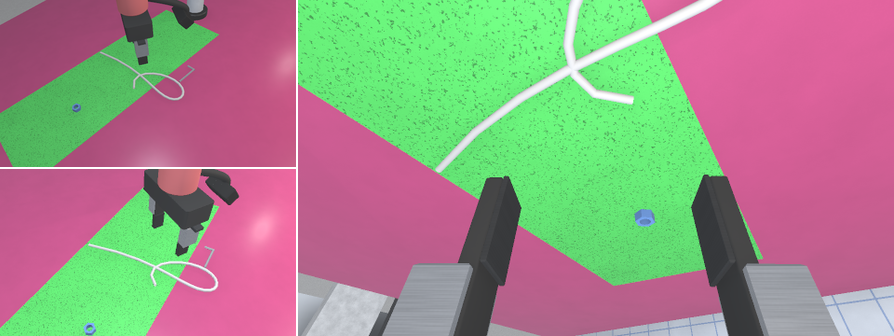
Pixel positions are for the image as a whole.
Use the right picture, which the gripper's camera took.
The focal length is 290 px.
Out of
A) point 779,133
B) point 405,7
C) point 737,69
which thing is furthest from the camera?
point 779,133

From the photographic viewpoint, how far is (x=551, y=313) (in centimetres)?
65.3

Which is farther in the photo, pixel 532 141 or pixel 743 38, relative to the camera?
pixel 532 141

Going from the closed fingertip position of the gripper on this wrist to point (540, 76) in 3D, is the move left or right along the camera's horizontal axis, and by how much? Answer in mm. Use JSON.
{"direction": "left", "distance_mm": 42}

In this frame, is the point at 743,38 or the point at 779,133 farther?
the point at 779,133

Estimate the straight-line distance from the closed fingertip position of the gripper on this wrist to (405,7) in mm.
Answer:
164

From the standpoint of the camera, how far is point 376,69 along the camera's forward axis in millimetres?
202

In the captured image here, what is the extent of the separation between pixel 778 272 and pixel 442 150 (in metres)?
0.265

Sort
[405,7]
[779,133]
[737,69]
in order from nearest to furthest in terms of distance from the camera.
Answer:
1. [405,7]
2. [737,69]
3. [779,133]

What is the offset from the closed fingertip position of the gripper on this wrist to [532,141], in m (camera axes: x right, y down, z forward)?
(-0.058, -0.032, 0.133)

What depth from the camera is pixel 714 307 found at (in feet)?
1.890

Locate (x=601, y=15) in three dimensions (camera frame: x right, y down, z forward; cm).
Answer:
(0.4, -8.9, 17.0)

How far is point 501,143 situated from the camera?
0.825 feet

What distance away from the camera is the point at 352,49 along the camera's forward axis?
7.51 inches

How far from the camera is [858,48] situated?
7.06 inches

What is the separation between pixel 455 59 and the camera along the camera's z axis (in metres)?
0.194

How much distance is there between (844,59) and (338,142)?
397 millimetres

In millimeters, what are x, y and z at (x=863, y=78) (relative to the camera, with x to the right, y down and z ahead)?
(178, -59, 195)

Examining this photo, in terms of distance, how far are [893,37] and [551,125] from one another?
0.742ft

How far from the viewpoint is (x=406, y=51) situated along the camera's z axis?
7.52 inches

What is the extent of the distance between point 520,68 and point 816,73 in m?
0.197

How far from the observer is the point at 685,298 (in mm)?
540

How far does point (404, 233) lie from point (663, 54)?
39.2 centimetres

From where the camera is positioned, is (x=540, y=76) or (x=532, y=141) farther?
(x=532, y=141)

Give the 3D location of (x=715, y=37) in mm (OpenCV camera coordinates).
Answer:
(73, -79, 178)

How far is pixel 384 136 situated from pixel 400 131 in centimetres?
1.7
